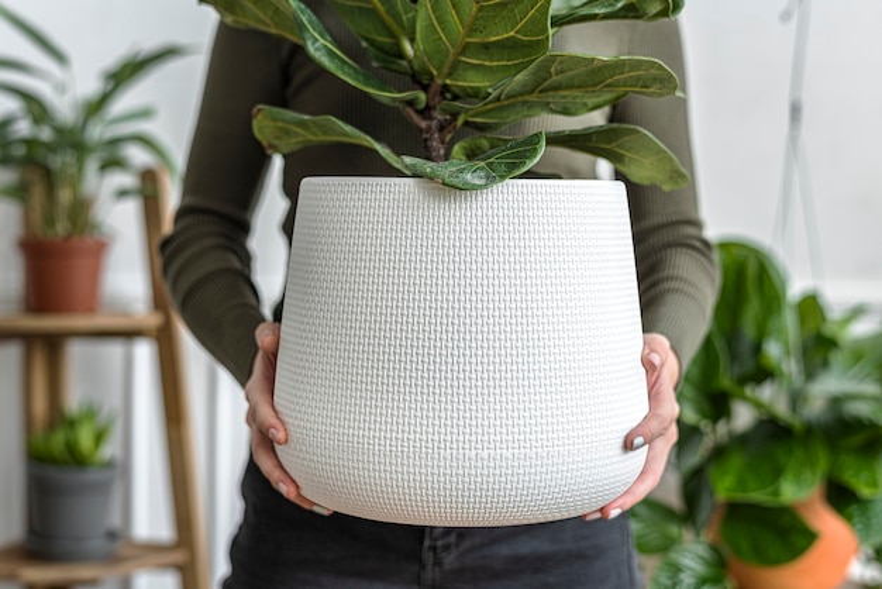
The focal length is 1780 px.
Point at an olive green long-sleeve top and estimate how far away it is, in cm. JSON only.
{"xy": [319, 92], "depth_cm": 163.8}
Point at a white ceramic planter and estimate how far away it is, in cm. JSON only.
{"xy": [461, 350], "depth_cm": 127.1}
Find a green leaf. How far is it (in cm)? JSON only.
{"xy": [603, 144], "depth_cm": 137.1}
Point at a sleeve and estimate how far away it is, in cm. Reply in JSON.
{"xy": [223, 200], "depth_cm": 171.2}
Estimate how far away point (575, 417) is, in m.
1.281
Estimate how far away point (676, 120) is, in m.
1.678
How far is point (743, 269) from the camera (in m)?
2.605
